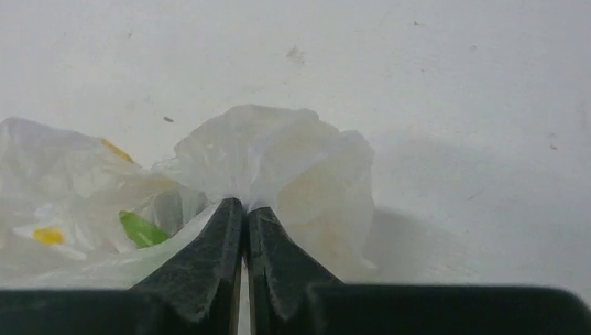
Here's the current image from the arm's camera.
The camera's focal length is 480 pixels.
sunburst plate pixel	Can't see any sunburst plate
the spot at x=548, y=276 depth value	0.301 m
bag position in the image	x=275, y=153
depth of the spot at x=2, y=84	0.529 m
